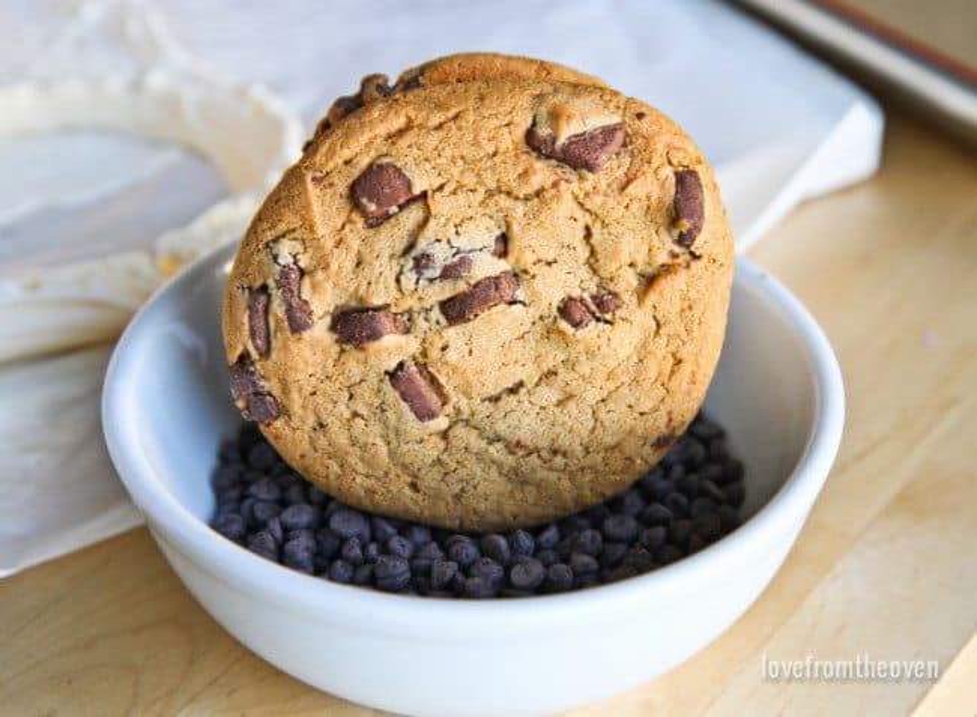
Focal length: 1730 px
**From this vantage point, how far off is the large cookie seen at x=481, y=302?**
About 313 mm from the camera.

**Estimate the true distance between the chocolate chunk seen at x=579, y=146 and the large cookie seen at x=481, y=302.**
Close to 34 mm.

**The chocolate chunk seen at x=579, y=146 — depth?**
About 316 mm.

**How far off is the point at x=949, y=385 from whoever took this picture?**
It's 409 mm away.

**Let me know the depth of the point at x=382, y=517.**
It's about 339 mm away.

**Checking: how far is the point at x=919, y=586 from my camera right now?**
That's 350 mm.

